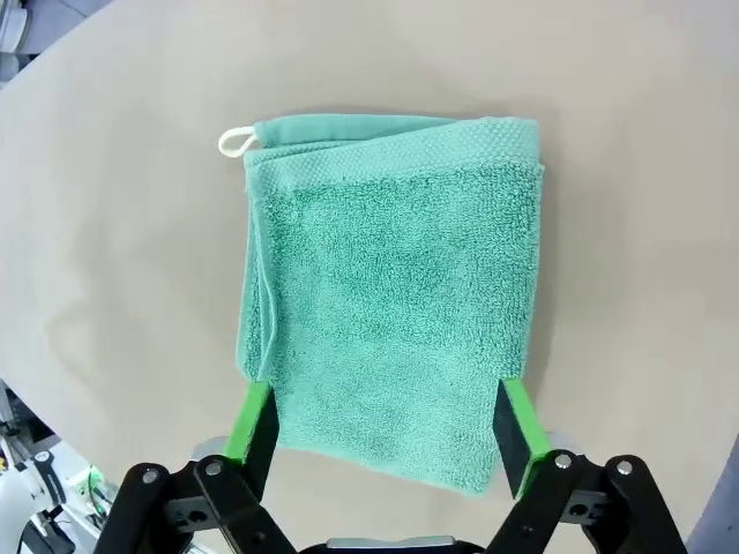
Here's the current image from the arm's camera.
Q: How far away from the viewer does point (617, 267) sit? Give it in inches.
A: 7.6 in.
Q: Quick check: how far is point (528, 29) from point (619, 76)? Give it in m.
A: 0.055 m.
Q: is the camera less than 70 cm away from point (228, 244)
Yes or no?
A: Yes.
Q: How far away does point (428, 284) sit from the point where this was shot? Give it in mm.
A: 206 mm.
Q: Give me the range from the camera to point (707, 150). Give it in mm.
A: 162 mm.
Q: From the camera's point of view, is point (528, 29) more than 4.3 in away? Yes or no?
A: Yes.
